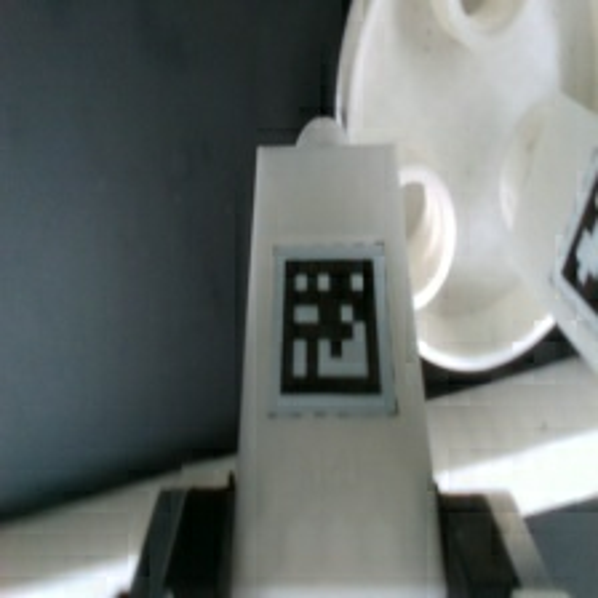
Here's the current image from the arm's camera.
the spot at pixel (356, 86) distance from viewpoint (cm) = 14.5
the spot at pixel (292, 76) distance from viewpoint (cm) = 16.6
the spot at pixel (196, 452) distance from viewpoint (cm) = 20.2
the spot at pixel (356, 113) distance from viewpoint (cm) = 15.5
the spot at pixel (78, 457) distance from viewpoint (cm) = 20.0
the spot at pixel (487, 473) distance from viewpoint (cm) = 18.1
